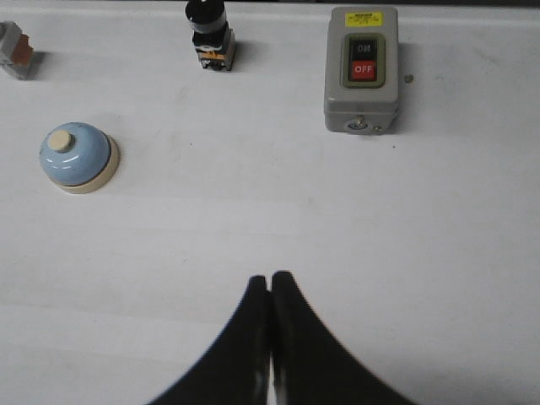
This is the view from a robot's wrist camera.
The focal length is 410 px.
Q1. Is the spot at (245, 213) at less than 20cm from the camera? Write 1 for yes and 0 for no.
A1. 0

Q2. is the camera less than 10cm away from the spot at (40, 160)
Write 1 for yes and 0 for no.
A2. 0

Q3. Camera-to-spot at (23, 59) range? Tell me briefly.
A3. About 41.5cm.

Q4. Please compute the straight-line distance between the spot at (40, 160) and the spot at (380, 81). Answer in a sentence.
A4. My estimate is 29.1cm.

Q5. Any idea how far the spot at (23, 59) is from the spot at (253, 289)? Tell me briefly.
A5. approx 42.3cm

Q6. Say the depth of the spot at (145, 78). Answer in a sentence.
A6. I'd estimate 41.8cm.

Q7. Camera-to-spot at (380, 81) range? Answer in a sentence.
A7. The camera is 33.0cm from the spot at (380, 81).

